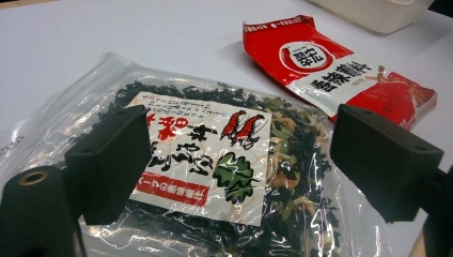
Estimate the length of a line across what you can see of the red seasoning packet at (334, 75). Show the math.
Actual size ≈ 21.2 cm
Edges: (249, 24), (412, 122)
Apparent size = sqrt((412 - 249)^2 + (122 - 24)^2) = 190 px
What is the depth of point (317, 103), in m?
0.23
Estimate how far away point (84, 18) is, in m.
0.32
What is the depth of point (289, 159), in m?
0.17
